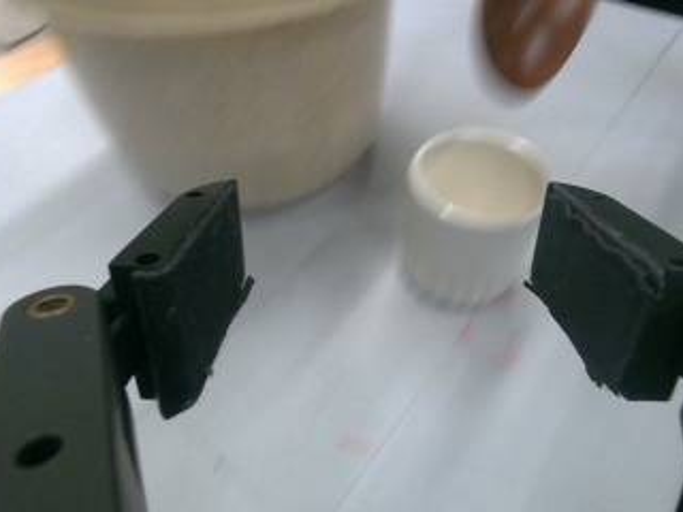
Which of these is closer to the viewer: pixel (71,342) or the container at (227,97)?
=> pixel (71,342)
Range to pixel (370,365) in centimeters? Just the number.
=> 22.7
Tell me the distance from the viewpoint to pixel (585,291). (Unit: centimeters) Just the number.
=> 9.2
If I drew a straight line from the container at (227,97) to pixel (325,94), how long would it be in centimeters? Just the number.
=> 4.8
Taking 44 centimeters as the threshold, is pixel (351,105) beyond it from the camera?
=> Nope.
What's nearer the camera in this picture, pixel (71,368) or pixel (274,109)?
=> pixel (71,368)
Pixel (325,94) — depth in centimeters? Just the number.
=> 22.3
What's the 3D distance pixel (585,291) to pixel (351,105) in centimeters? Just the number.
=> 17.8
